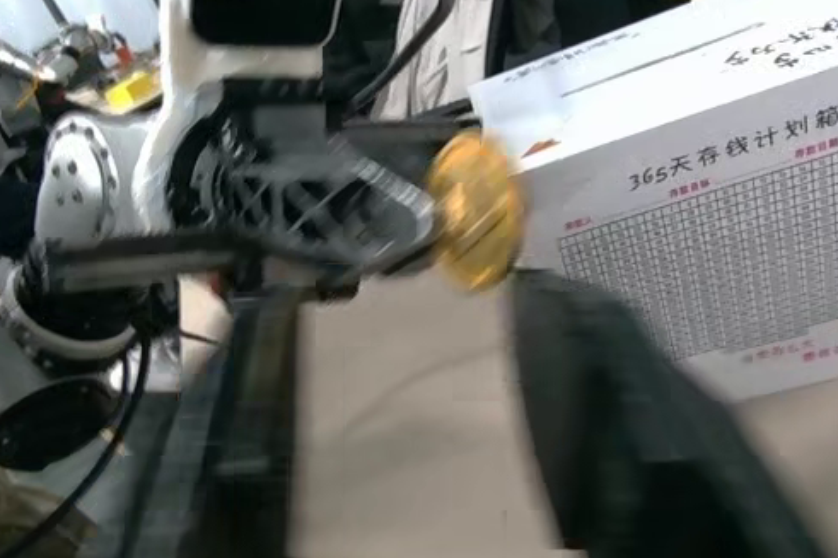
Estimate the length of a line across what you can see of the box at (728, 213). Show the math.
Physical size ≈ 18.9 cm
Endpoints: (668, 13), (781, 389)
Apparent size = √((781 - 668)² + (389 - 13)²) = 393 px
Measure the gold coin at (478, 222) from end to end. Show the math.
Physical size ≈ 2.8 cm
Endpoints: (467, 132), (487, 288)
Apparent size = √((487 - 467)² + (288 - 132)²) = 157 px
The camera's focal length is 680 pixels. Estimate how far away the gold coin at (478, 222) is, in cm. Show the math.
Distance = focal length × physical size / apparent size = 680 × 2.8 / 157 = 12.1 cm
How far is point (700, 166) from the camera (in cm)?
26.3
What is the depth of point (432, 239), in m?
0.117
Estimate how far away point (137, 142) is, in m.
0.281
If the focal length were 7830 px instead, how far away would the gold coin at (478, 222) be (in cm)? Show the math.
Distance = focal length × physical size / apparent size = 7830 × 2.8 / 157 = 139.6 cm
